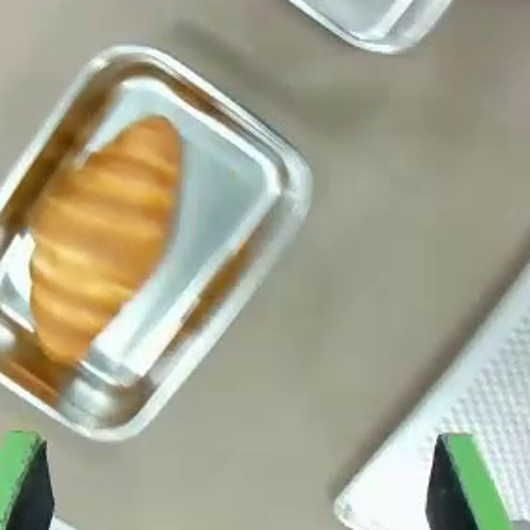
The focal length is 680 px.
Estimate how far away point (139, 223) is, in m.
0.342
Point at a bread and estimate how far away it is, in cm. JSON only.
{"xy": [103, 218], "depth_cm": 33.6}
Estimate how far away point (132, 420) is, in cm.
33.9
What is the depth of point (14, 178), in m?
0.315
